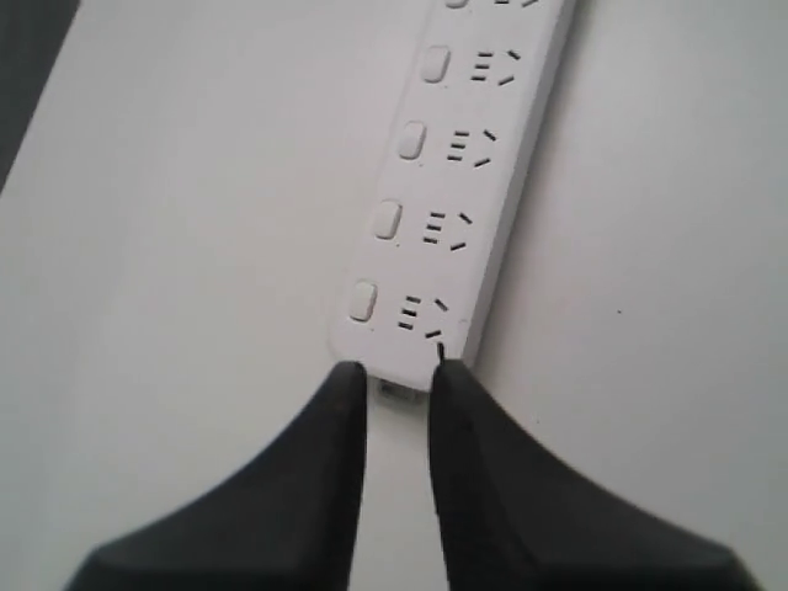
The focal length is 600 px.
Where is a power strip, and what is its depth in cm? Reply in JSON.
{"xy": [420, 288], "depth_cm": 27.4}
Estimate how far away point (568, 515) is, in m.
0.065
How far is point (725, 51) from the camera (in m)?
0.283
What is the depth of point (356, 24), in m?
0.378
